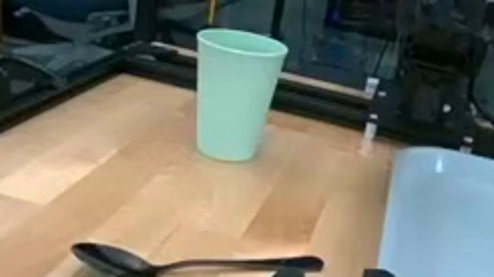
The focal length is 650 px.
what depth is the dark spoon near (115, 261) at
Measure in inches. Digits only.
15.7
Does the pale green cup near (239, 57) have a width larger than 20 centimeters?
No
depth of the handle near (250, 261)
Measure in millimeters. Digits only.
448
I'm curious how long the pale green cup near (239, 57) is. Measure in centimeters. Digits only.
12.0
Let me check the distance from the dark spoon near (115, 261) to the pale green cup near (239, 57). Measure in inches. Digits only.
9.4
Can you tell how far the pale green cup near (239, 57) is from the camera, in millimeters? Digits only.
565
